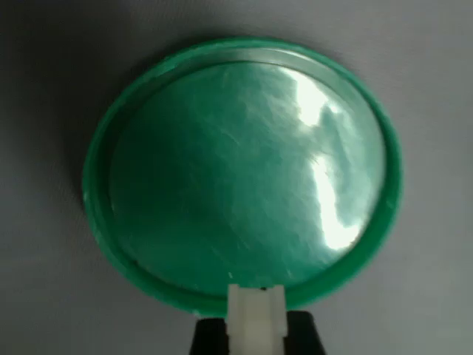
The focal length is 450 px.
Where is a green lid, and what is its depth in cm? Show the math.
Pixel: (244, 170)
Opposite edges: (83, 193), (399, 159)
Apparent size = √((399 - 83)² + (193 - 159)²) = 318 px
Actual size ≈ 9.0 cm
Distance = focal length × actual size / apparent size = 450 × 9.0 / 318 = 12.7 cm
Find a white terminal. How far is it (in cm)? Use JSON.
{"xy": [255, 320], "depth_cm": 9.0}
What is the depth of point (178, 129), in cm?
12.1
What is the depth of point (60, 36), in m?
0.112
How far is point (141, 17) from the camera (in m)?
0.112
